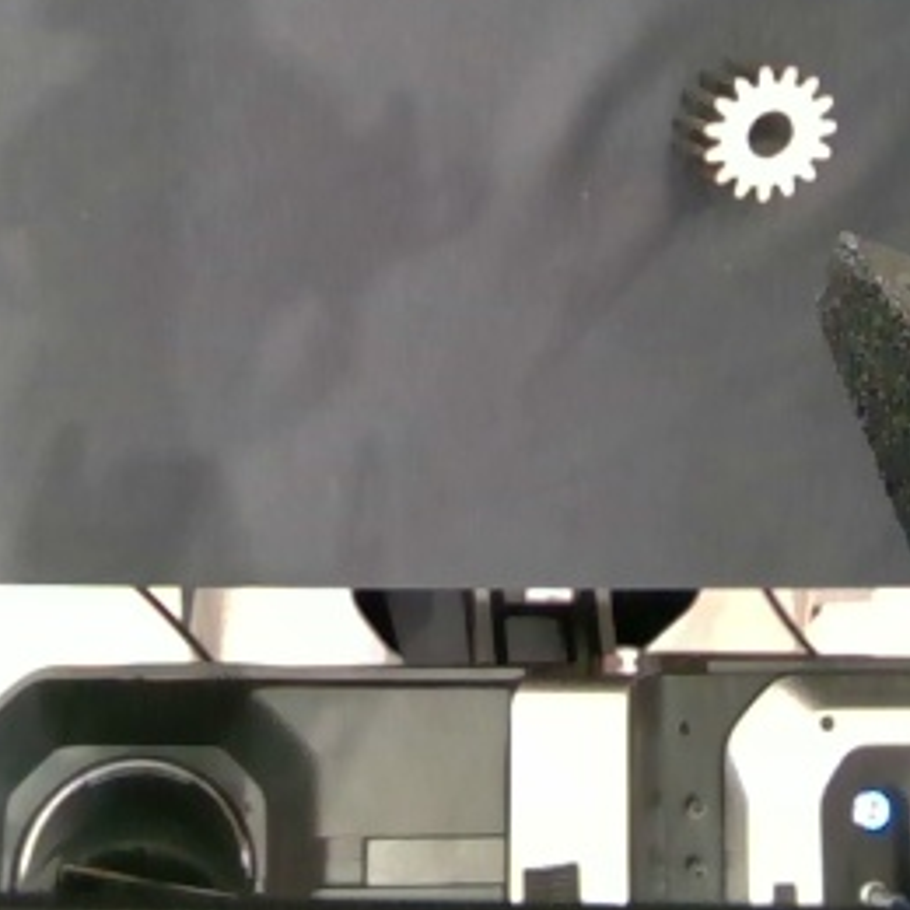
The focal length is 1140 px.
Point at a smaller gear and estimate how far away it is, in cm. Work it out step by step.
Position in the image: (754, 117)
Edge pixels: (682, 143), (835, 126)
Span in the image = √((835 - 682)² + (143 - 126)²) = 154 px
Actual span ≈ 4.5 cm
Distance = focal length × actual span / span in the image = 1140 × 4.5 / 154 = 33.3 cm
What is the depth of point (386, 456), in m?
0.40
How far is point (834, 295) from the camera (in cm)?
12.4
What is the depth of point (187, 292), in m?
0.37
